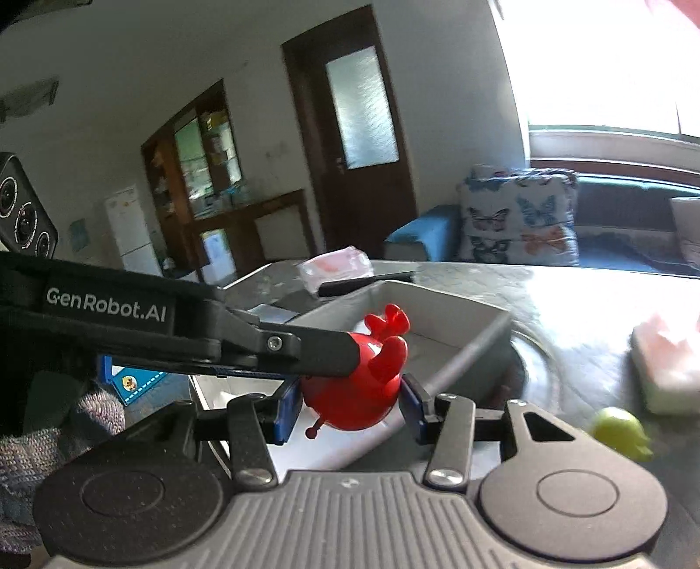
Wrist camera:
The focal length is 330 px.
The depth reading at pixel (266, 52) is 7 ft.
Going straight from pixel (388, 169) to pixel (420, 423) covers 8 ft.
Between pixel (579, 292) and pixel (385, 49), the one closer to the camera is pixel (579, 292).
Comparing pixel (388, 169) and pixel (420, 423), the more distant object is pixel (388, 169).
